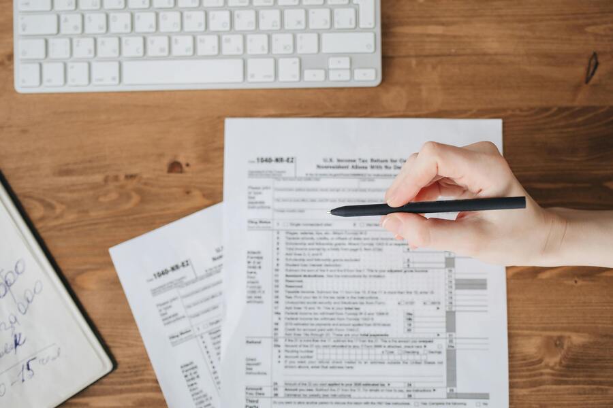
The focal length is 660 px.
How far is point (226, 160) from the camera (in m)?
0.535
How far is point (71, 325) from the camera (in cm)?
52.8
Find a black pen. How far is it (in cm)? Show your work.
Position in the image: (433, 207)
Edge pixels: (328, 213), (524, 202)
Span in pixels = √((524 − 328)² + (213 − 202)²) = 196 px
Actual span ≈ 12.9 cm
Distance from the camera = focal length × actual span ÷ span in pixels = 660 × 12.9 ÷ 196 = 43.4 cm
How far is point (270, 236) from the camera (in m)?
0.531
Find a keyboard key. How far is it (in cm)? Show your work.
Position in the image: (183, 71)
Edge pixels: (123, 73), (242, 70)
Span in pixels = √((242 − 123)² + (73 − 70)²) = 119 px
Actual span ≈ 9.5 cm
Distance from the camera = focal length × actual span ÷ span in pixels = 660 × 9.5 ÷ 119 = 52.7 cm
